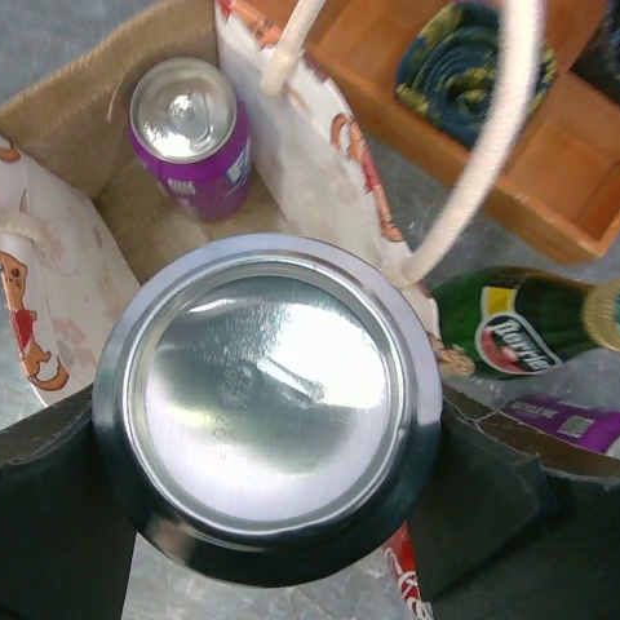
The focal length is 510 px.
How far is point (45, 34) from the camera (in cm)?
37.2
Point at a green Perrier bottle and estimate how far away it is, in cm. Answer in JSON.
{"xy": [519, 322], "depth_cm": 23.5}
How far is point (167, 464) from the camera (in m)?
0.092
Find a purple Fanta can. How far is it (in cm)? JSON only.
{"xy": [187, 116], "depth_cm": 25.5}
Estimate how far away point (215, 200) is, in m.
0.311
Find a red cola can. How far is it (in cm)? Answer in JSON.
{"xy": [399, 561], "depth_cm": 26.2}
